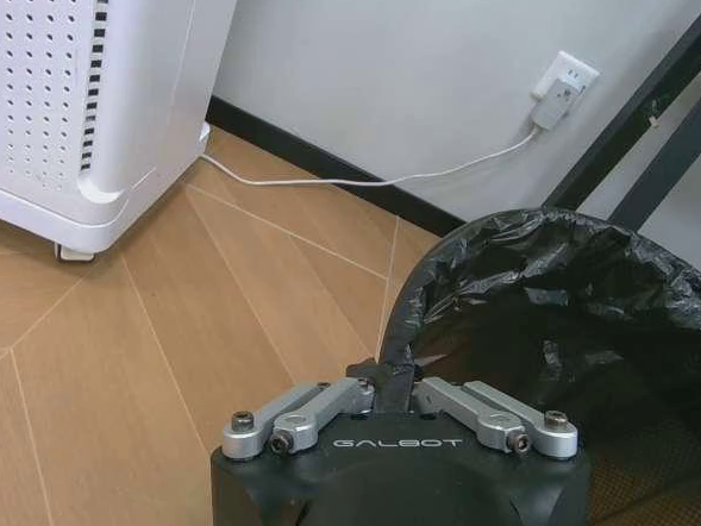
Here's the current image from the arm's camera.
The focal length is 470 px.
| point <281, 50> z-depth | 0.89 m |
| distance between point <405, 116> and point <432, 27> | 0.16 m |
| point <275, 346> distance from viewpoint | 0.64 m |
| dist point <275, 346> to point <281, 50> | 0.57 m |
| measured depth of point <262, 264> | 0.75 m |
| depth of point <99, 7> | 0.39 m |
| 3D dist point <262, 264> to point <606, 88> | 0.68 m |
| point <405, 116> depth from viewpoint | 0.92 m |
